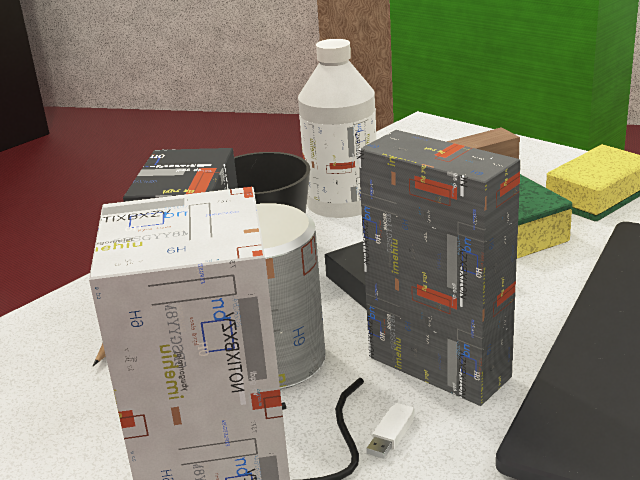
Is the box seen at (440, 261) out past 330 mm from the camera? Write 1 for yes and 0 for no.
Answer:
1
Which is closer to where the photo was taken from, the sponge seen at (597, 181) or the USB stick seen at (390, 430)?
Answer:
That would be the USB stick.
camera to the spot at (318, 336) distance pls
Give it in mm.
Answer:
617 mm, roughly.
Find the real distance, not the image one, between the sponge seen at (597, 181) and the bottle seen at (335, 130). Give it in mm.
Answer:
It's about 235 mm.
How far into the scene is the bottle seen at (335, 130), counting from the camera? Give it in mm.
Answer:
That's 798 mm.
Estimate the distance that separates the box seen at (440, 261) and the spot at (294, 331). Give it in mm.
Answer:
approx 109 mm
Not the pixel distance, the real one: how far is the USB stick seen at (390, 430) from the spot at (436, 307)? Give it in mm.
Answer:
Estimated: 83 mm.
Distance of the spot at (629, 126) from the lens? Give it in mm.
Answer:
The camera is 3437 mm from the spot at (629, 126).
